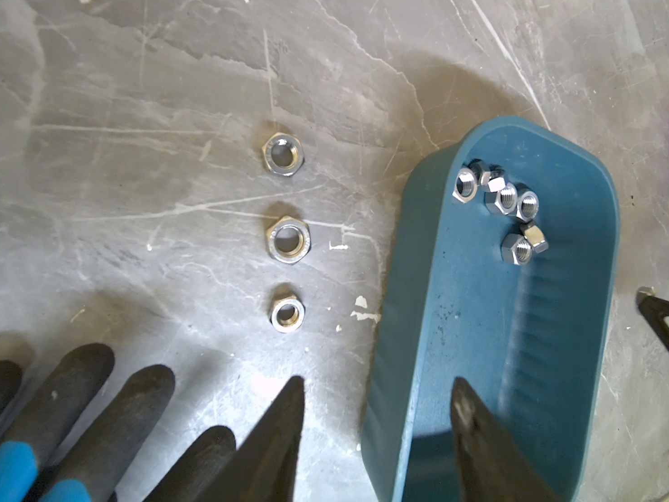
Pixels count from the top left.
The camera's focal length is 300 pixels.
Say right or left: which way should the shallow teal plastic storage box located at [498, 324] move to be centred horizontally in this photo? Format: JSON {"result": "left"}
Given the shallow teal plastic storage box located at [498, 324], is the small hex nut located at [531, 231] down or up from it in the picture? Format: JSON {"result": "up"}
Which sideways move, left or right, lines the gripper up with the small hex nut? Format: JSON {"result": "right"}
